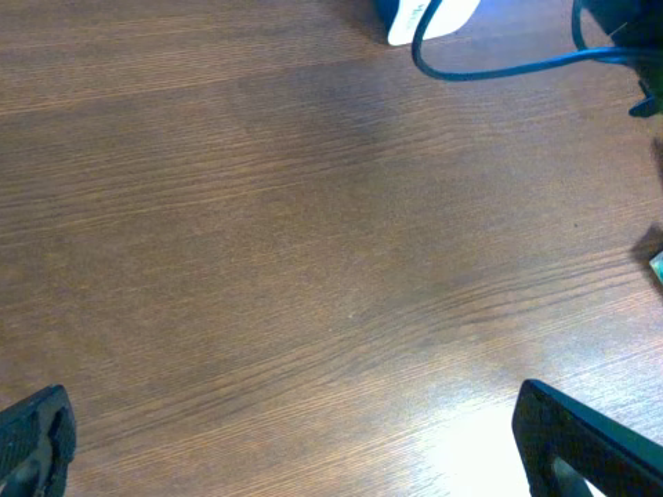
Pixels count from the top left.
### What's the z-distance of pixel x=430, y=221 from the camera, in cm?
42.2 cm

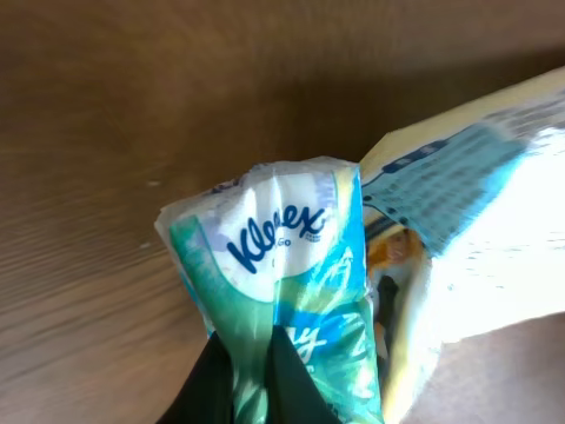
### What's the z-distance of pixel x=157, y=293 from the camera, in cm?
16.1 cm

